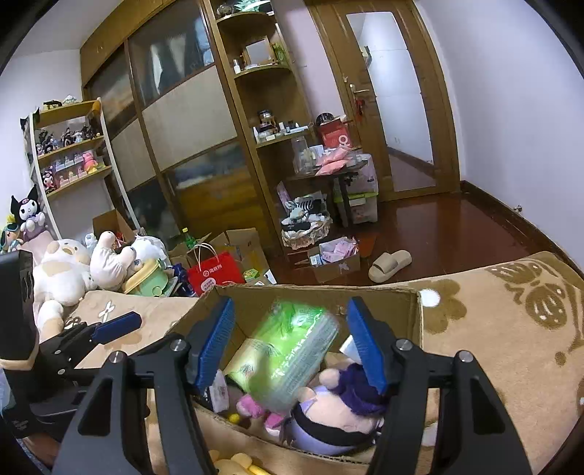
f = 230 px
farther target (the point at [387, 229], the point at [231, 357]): the point at [387, 229]
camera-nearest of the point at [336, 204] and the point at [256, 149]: the point at [256, 149]
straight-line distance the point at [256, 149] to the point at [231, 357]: 109.6 centimeters
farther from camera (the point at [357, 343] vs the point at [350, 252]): the point at [350, 252]
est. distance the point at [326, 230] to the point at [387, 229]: 45.4 centimeters
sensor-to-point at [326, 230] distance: 126.2 centimeters
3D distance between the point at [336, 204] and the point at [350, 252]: 52.1 centimeters
